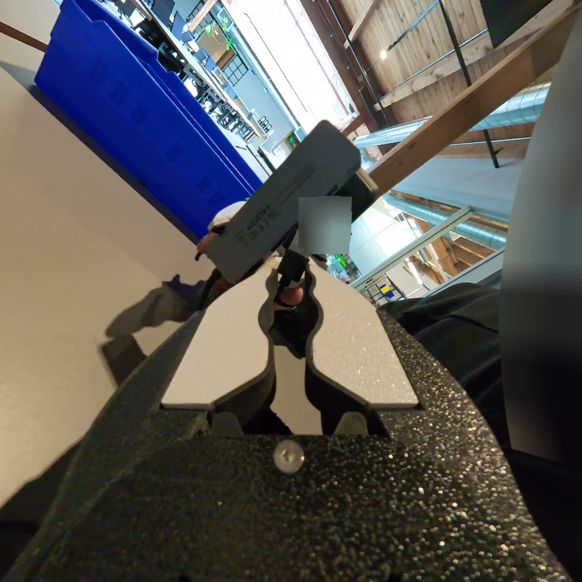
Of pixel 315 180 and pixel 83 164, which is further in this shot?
pixel 83 164

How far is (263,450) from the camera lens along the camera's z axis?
5.1cm

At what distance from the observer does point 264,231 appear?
0.151 meters

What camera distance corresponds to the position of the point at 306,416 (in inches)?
12.39

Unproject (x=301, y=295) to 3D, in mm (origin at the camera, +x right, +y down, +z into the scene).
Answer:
(10, 4, 244)

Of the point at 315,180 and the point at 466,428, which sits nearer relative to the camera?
the point at 466,428

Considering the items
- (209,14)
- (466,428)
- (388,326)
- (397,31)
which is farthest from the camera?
(209,14)

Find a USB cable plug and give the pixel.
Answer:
(292, 264)

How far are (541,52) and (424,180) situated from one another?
9.066 ft

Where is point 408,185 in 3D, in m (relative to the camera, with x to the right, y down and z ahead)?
(2.037, -1.821, 4.234)

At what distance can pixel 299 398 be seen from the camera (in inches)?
12.81

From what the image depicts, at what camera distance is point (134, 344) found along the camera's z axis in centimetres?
17.9

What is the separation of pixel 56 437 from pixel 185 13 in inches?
287.73

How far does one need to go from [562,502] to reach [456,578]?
0.975 ft

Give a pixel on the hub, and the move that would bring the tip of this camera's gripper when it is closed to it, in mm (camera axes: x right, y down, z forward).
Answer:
(283, 201), offset (-4, -44, 3)

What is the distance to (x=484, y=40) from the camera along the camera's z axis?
7.852 ft

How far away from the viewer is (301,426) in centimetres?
29.1

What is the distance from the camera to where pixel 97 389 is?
0.144 m

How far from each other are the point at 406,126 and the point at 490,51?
4.053 feet

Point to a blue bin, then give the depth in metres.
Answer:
(126,104), 0.271 metres
